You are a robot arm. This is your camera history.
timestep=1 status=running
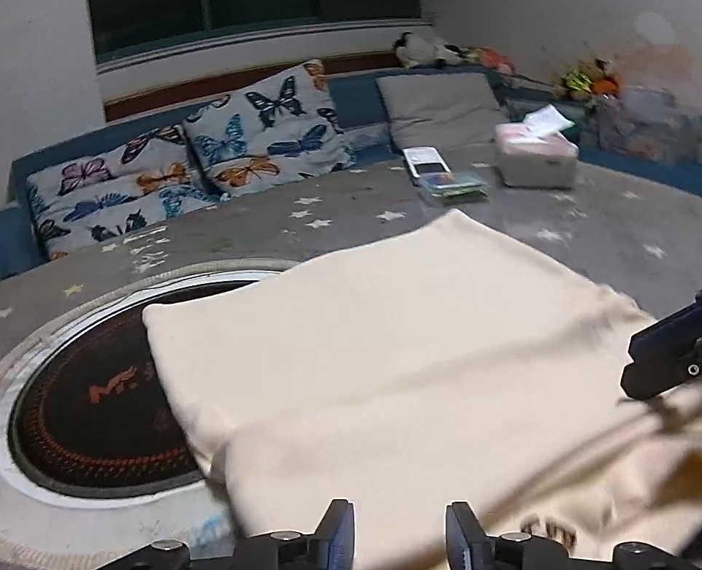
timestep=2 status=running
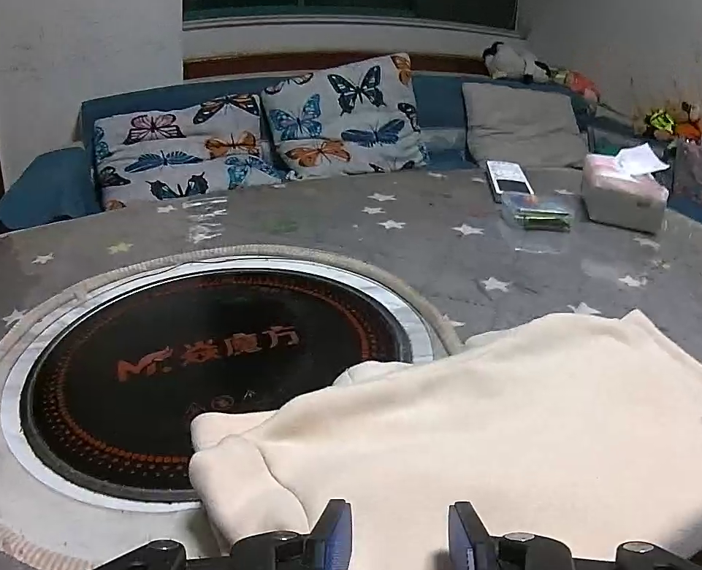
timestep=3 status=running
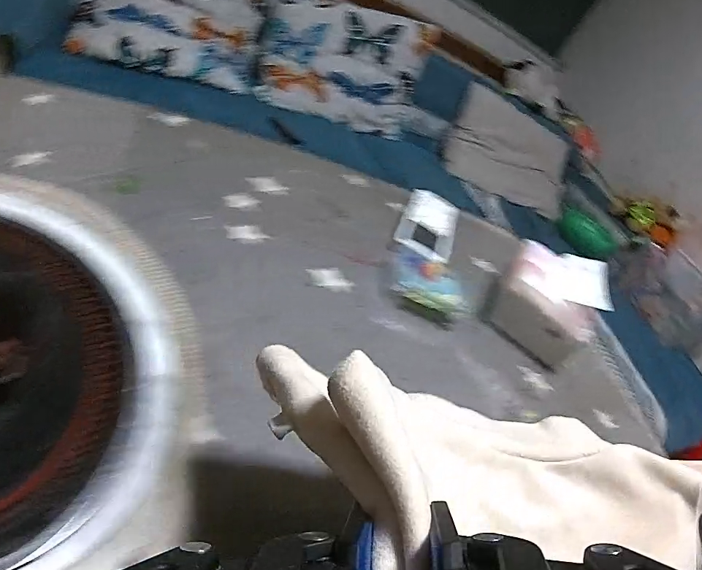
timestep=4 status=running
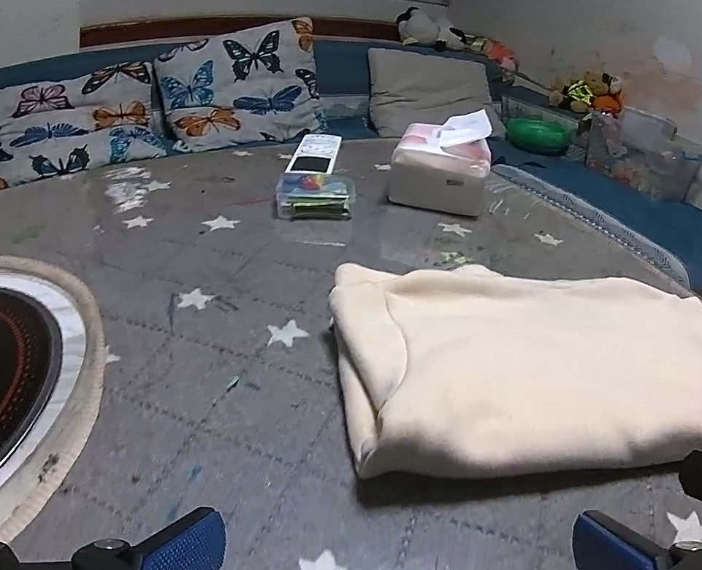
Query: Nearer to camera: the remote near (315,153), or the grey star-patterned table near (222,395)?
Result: grey star-patterned table
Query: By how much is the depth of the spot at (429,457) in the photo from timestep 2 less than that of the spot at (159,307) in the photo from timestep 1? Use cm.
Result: 18.8
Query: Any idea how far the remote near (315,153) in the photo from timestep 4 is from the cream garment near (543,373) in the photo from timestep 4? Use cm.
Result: 40.7
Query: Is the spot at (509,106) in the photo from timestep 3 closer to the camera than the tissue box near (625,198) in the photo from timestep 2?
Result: No
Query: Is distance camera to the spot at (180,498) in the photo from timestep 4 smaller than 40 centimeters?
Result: Yes
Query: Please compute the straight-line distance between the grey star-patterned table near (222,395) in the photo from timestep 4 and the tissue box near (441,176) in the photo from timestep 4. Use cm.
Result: 30.5
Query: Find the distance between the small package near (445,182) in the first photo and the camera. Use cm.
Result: 57.7
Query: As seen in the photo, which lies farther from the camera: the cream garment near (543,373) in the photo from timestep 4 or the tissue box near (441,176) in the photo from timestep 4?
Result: tissue box
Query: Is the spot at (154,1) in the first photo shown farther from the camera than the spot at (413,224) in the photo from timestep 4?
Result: Yes
